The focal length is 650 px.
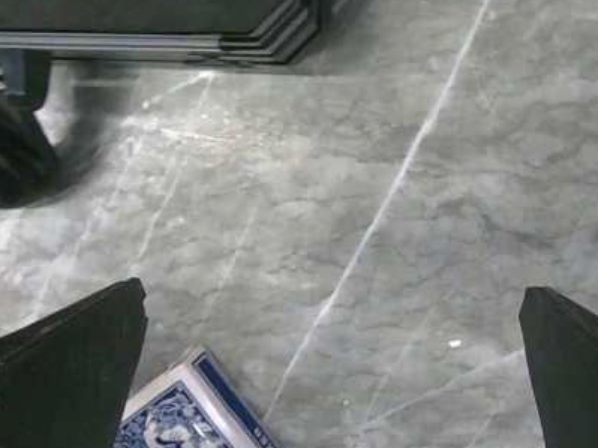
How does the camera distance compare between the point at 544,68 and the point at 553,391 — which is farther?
the point at 544,68

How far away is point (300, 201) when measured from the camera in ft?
0.81

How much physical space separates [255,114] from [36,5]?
81 mm

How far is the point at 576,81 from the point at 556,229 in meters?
0.05

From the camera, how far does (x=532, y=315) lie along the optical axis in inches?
5.40

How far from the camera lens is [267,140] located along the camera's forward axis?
0.25 metres

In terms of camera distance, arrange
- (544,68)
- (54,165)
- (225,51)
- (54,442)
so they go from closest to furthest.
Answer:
(54,442), (225,51), (544,68), (54,165)

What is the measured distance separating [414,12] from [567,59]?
0.06 meters

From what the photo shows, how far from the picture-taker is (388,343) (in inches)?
9.76

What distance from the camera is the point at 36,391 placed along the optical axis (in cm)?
10.4

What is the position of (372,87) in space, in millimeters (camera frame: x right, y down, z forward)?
(27, -50, 237)

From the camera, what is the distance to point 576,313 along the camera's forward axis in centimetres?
11.7

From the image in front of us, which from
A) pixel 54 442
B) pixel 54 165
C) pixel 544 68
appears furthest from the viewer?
pixel 54 165

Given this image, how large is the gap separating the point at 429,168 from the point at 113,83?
125mm

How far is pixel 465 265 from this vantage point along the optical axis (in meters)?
0.24

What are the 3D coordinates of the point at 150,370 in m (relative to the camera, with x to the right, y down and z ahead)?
(-0.059, 0.059, 0.267)

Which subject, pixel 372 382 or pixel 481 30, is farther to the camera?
pixel 372 382

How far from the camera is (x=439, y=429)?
248mm

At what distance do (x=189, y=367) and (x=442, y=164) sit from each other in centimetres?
12.0

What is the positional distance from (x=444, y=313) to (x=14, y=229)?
0.17 m

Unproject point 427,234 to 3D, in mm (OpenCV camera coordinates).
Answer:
(49, 4, 240)

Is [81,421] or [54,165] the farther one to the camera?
[54,165]

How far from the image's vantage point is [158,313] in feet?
0.87
